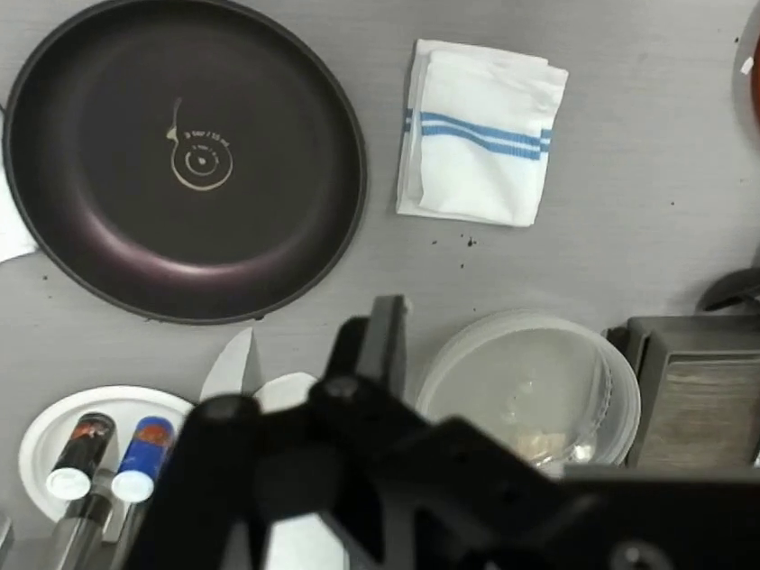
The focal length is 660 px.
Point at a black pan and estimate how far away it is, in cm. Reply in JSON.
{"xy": [188, 147], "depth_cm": 64.1}
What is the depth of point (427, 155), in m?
0.662
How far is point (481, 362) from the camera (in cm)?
75.6
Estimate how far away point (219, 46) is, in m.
0.608
